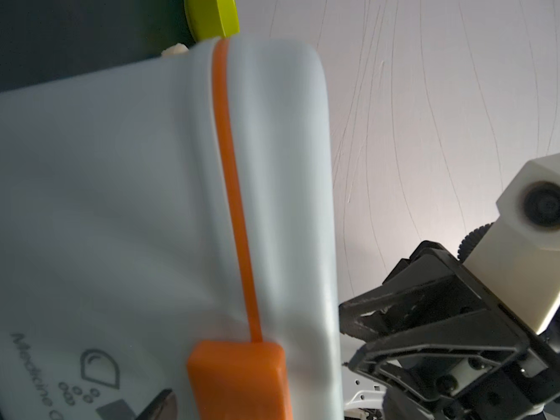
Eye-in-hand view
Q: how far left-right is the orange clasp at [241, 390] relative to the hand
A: Left by 12 millimetres.
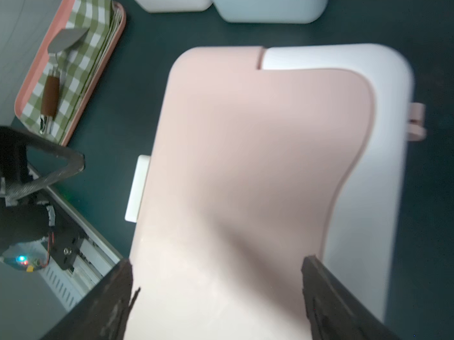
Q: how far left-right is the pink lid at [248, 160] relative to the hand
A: Right by 22 millimetres.
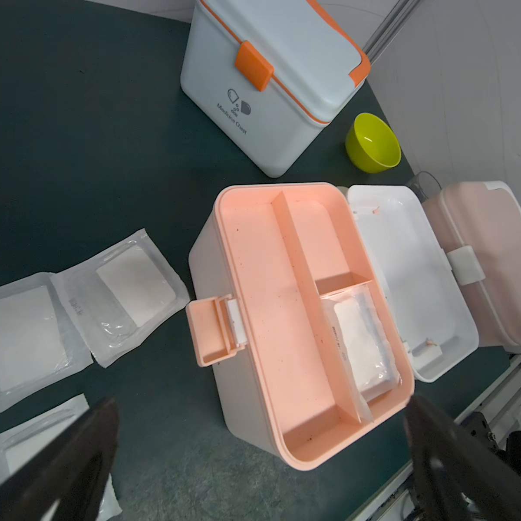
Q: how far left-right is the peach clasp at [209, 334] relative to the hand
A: Left by 40 millimetres.
